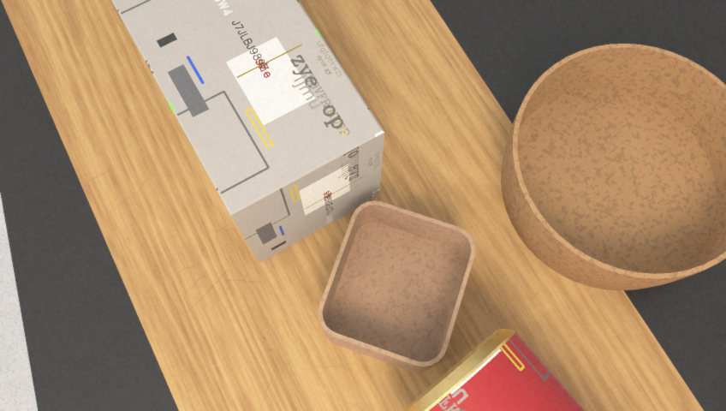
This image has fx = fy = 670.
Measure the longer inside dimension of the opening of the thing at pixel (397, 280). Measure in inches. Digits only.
2.4
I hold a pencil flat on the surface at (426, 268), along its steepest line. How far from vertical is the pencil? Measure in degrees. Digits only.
90
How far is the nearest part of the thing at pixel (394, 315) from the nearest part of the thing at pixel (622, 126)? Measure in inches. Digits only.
1.1
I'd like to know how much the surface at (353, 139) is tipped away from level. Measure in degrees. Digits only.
1
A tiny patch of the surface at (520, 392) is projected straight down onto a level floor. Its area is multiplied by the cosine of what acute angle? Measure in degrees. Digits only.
21
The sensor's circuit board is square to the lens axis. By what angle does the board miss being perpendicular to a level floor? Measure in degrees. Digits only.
72
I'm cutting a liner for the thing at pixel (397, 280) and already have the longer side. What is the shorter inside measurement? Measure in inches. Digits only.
2.1
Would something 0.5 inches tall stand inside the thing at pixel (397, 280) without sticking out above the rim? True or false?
True.
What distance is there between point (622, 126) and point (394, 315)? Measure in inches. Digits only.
6.1
